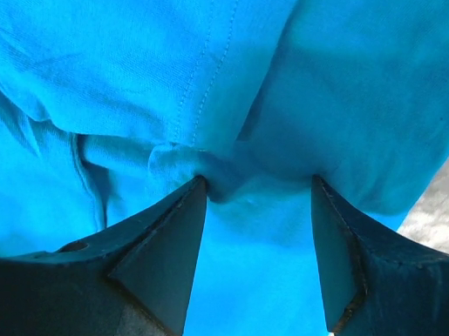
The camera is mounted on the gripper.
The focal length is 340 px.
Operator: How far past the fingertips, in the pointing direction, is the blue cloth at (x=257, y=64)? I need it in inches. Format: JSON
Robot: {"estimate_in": 0.6}
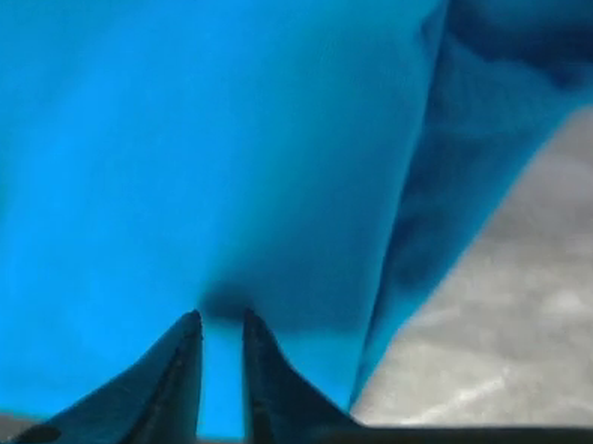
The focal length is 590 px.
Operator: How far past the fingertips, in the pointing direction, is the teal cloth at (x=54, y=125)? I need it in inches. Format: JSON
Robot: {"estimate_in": 0.9}
